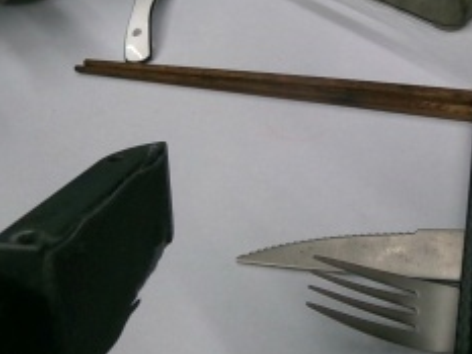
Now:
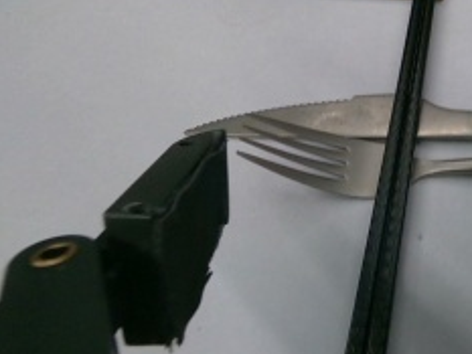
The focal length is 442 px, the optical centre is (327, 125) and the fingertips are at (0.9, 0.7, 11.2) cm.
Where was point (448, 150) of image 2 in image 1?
out of view
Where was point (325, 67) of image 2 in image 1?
[385, 194]
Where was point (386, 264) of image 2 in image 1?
out of view
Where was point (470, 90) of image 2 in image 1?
out of view
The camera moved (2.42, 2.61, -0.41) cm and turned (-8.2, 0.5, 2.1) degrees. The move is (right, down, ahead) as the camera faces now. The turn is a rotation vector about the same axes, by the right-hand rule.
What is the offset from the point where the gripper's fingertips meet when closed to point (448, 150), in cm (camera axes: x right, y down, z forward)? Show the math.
In image 1: out of view, so can't triangulate
Depth by eye ≈ 16.2 cm
Right of the camera = (x - centre x) * depth / focal length = (448 - 327) * 16.2 / 442 = 4.4 cm
Down from the camera = (y - centre y) * depth / focal length = (150 - 125) * 16.2 / 442 = 0.9 cm
Offset = (right, down, depth) - fingertips = (4.4, 0.9, 16.2) - (0.9, 0.7, 11.2) = (3.5, 0.2, 5.0) cm
Between the fingers? no
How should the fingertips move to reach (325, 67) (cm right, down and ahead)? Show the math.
In image 1: (385, 194)
Lens distortion: small
With the camera's turn undone = (385, 194) rotated by (8.2, -0.5, -2.1) degrees = (382, 128)
Parallax in y = 128 - 67 = 61 px
Pixels from centre = 128 - 125 = 3 px
Depth = (focal length * move down - pixels from centre * move ahead) / parallax = (442 * 2.61 - 3 * (-0.41)) / 61 = (1153.62 - (-1.23)) / 61 = 1154.85 / 61 = 18.9 cm
Right of the camera = (x - centre x) * depth / focal length = (325 - 327) * 18.9 / 442 = -0.1 cm
Down from the camera = (y - centre y) * depth / focal length = (67 - 125) * 18.9 / 442 = -2.5 cm
Offset = (right, down, depth) - fingertips = (-0.1, -2.5, 18.9) - (0.9, 0.7, 11.2) = (-1.0, -3.2, 7.7) cm
Between the fingers? no
